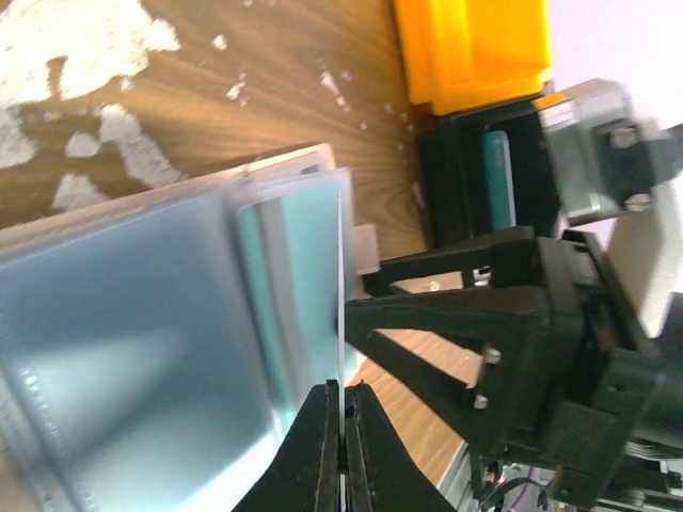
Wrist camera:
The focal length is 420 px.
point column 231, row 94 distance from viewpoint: 14.1 cm
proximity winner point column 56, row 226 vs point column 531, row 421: Point column 56, row 226
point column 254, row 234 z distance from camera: 13.6 cm
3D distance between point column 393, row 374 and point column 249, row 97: 12.0 cm
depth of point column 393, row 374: 17.0 cm
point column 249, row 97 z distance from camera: 14.8 cm
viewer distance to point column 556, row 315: 12.8 cm
